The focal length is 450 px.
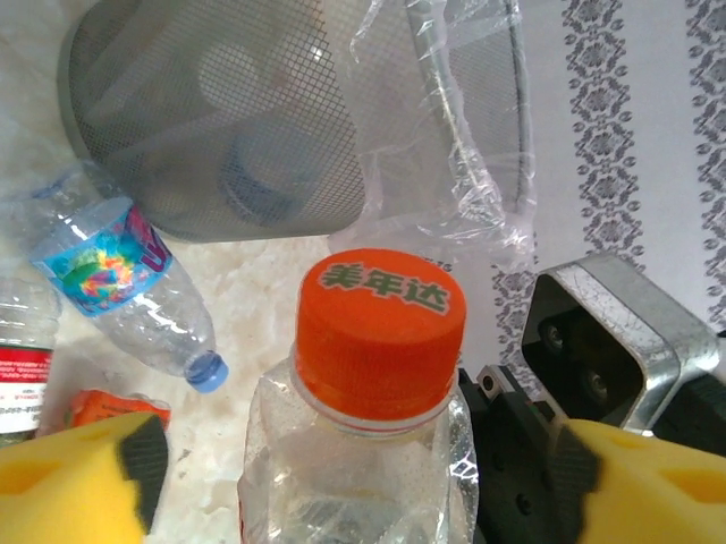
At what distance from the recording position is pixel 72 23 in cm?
32.7

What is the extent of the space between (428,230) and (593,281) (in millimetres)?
109

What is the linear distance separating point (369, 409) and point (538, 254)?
0.644 meters

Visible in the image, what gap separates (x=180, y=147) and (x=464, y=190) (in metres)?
0.182

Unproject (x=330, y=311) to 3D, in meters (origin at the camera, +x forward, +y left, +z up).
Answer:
(0.071, 0.004, -0.006)

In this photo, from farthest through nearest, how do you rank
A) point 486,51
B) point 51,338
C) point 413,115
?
1. point 486,51
2. point 51,338
3. point 413,115

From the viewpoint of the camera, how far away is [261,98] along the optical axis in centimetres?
23.4

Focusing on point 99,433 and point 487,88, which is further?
point 487,88

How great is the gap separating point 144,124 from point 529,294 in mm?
567

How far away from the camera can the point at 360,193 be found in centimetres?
23.9

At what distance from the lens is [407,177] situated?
207 millimetres

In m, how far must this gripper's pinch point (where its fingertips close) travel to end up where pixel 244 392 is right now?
0.382

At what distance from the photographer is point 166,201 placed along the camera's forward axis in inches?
12.70

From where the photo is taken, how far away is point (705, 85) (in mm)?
543

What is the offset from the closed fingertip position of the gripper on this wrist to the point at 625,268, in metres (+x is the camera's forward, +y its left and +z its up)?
(0.033, -0.076, 0.036)

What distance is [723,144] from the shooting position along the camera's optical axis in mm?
540

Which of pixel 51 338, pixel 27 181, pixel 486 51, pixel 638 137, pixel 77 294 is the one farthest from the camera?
pixel 638 137

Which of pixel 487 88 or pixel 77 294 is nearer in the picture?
pixel 77 294

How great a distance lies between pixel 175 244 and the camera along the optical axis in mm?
391

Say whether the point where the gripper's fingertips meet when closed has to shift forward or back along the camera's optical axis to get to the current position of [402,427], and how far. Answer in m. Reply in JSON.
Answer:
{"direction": "back", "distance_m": 0.017}

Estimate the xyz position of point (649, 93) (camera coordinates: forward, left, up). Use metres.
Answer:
(0.571, -0.380, 0.236)

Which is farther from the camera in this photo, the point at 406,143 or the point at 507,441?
the point at 406,143

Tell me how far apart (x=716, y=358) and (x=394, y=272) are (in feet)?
0.280

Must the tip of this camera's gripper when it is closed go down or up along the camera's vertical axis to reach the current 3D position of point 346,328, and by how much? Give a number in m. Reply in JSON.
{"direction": "up", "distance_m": 0.026}

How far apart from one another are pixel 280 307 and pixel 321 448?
43.6 cm

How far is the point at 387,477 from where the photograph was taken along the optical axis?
0.080 meters

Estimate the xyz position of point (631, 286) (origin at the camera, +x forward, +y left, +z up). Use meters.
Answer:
(0.121, -0.076, -0.003)
